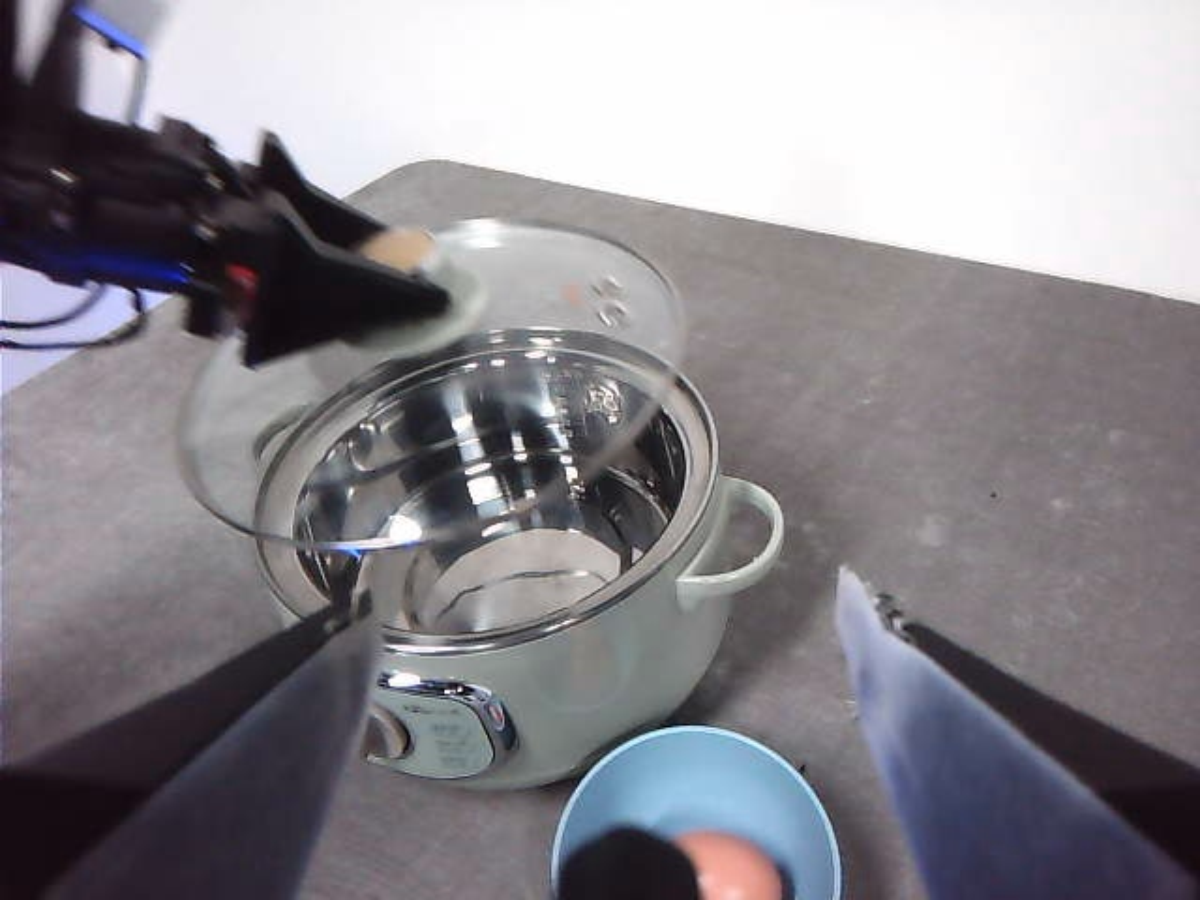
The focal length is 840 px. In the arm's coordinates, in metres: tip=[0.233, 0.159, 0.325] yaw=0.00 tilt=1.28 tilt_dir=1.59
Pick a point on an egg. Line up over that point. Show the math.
Egg: pixel (730, 869)
Going straight down, the gripper lands: below the picture
Offset right in the picture ~ 0.036 m
Offset up in the picture ~ 0.087 m
Picture right, in the arm's axes = (cos(yaw), sin(yaw)) = (cos(0.00), sin(0.00)) = (1.000, 0.000)
Picture up, in the arm's axes = (-sin(yaw), cos(yaw)) = (0.000, 1.000)
Move = offset right * picture right + offset up * picture up = 0.036 * (1.000, 0.000) + 0.087 * (0.000, 1.000) = (0.036, 0.087) m
Goal = tip + move = (0.233, 0.159) + (0.036, 0.087) = (0.269, 0.246) m
Length of the move = sqrt(0.036**2 + 0.087**2) = 0.094 m
Lined up before moving (within 0.02 m)? 0.094 >= 0.02, so no
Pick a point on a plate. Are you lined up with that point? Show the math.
Plate: pixel (638, 797)
Going straight down, the gripper lands: below the picture
Offset right in the picture ~ -0.003 m
Offset up in the picture ~ 0.126 m
Picture right, in the arm's axes = (cos(yaw), sin(yaw)) = (cos(0.00), sin(0.00)) = (1.000, 0.000)
Picture up, in the arm's axes = (-sin(yaw), cos(yaw)) = (0.000, 1.000)
Move = offset right * picture right + offset up * picture up = -0.003 * (1.000, 0.000) + 0.126 * (0.000, 1.000) = (-0.003, 0.126) m
Goal = tip + move = (0.233, 0.159) + (-0.003, 0.126) = (0.230, 0.285) m
Length of the move = sqrt((-0.003)**2 + 0.126**2) = 0.126 m
Lined up (within 0.02 m)? 0.126 >= 0.02, so no
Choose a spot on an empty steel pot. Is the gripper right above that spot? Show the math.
Empty steel pot: pixel (509, 509)
Going straight down, the gripper lands: below the picture
Offset right in the picture ~ -0.082 m
Offset up in the picture ~ 0.315 m
Picture right, in the arm's axes = (cos(yaw), sin(yaw)) = (cos(0.00), sin(0.00)) = (1.000, 0.000)
Picture up, in the arm's axes = (-sin(yaw), cos(yaw)) = (0.000, 1.000)
Move = offset right * picture right + offset up * picture up = -0.082 * (1.000, 0.000) + 0.315 * (0.000, 1.000) = (-0.082, 0.315) m
Goal = tip + move = (0.233, 0.159) + (-0.082, 0.315) = (0.151, 0.474) m
Length of the move = sqrt((-0.082)**2 + 0.315**2) = 0.325 m
Lined up (within 0.02 m)? 0.325 >= 0.02, so no
